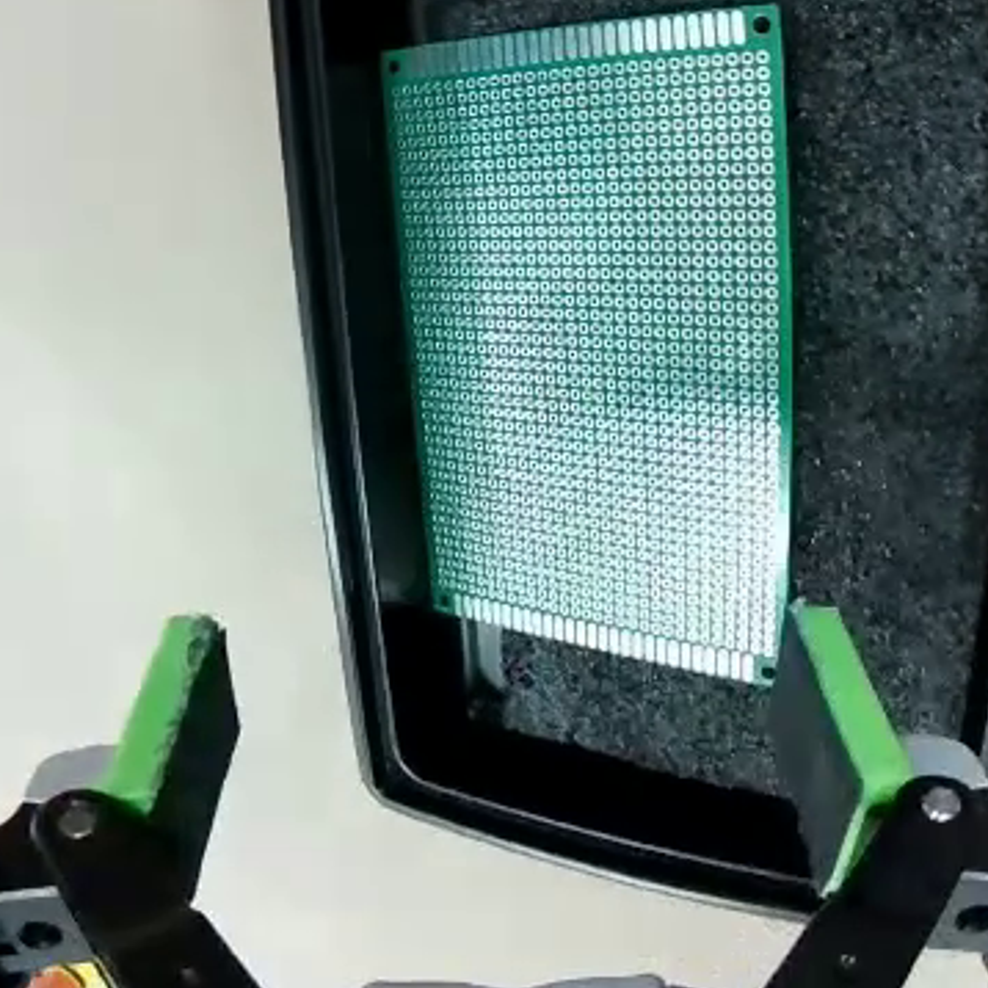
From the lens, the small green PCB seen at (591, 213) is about 173 mm away.
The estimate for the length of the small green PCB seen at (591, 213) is 119 mm.
